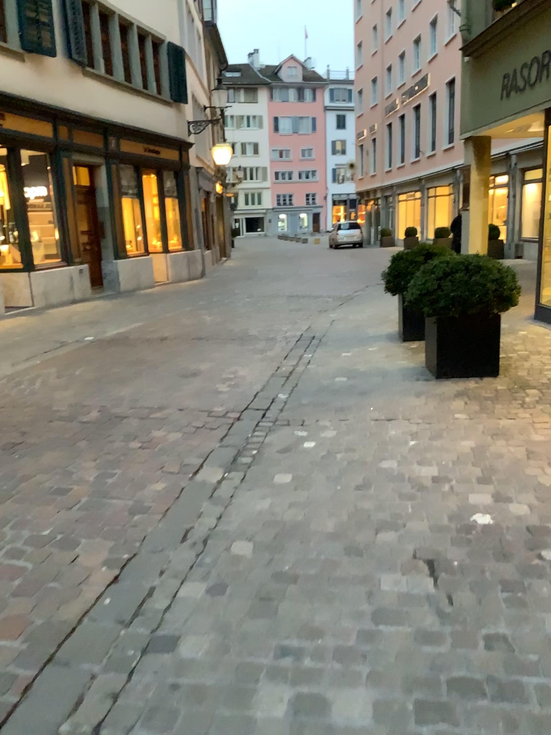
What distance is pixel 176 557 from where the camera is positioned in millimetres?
2482

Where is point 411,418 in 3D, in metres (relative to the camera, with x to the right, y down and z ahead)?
(0.89, 0.33, 4.03)

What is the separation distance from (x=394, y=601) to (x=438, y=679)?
384mm

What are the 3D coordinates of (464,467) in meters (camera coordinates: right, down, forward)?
(0.98, 0.52, 3.19)

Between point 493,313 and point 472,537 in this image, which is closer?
point 472,537

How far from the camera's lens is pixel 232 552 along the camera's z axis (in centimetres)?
251

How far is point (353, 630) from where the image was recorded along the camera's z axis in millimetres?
1985

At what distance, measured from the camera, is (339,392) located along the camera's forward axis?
4.75 metres

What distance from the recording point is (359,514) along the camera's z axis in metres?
2.77

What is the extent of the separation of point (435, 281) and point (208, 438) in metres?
2.33

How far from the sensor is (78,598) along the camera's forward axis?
223 cm

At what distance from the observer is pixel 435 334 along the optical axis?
499 centimetres

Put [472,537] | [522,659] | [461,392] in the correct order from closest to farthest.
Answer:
[522,659]
[472,537]
[461,392]

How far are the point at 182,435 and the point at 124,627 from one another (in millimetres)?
1873

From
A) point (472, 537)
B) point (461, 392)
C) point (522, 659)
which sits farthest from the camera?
point (461, 392)

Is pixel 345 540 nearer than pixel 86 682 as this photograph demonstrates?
No

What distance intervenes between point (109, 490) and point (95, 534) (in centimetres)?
44

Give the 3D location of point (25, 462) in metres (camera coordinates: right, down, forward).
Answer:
(-1.40, 0.53, 3.45)

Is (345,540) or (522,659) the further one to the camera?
(345,540)

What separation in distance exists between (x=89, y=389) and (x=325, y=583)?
314 cm

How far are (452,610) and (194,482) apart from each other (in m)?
1.55

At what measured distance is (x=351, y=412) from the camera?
424cm

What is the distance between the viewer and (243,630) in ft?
6.61
